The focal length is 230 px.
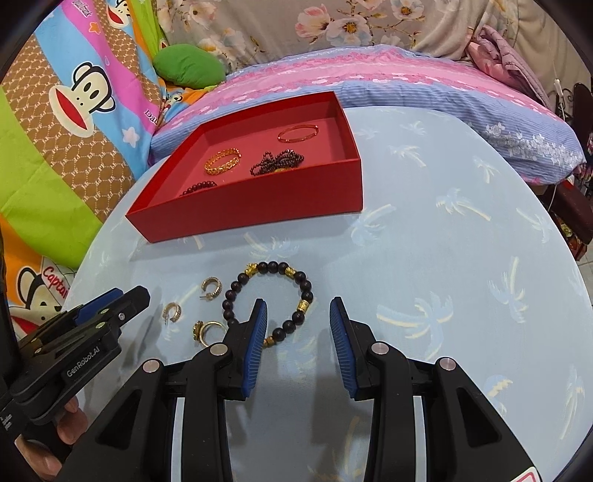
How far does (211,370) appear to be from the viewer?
0.214ft

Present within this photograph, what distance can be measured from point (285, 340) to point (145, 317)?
0.136 metres

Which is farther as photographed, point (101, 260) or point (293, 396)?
point (101, 260)

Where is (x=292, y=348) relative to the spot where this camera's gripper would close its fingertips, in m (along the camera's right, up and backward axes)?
(-0.004, -0.024, -0.002)

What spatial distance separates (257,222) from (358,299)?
0.111 metres

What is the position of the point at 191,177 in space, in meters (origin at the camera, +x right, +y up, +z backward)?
(-0.161, 0.109, -0.309)

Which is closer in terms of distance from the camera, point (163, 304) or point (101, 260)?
point (163, 304)

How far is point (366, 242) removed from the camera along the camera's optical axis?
0.546 feet

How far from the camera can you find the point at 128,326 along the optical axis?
0.168 meters

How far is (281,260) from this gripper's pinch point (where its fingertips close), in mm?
56

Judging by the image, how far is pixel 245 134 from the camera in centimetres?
35.7

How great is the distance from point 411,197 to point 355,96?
1.002ft

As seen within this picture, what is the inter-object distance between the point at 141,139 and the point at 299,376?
24.01 inches

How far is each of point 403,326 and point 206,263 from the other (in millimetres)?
164

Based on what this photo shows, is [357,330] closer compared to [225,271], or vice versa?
[357,330]

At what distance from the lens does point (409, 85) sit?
1.087 feet

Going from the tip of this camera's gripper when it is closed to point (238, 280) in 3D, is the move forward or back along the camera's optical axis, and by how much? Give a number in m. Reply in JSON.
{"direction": "forward", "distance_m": 0.038}

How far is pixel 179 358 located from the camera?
0.141 m

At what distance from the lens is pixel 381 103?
1.174 ft

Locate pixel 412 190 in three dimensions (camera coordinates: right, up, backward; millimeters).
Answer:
(105, 54, -188)

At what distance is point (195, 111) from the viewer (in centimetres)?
50.2

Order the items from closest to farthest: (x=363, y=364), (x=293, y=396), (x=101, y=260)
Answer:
(x=363, y=364) → (x=293, y=396) → (x=101, y=260)

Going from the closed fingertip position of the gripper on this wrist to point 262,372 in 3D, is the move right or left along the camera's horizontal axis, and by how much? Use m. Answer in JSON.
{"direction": "left", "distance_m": 0.023}

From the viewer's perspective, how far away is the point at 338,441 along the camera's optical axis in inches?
3.55

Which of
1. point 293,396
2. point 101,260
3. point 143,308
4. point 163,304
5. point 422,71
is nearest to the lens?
point 293,396

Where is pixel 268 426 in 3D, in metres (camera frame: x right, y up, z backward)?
(-0.017, -0.102, -0.103)

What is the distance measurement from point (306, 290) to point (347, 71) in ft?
2.002
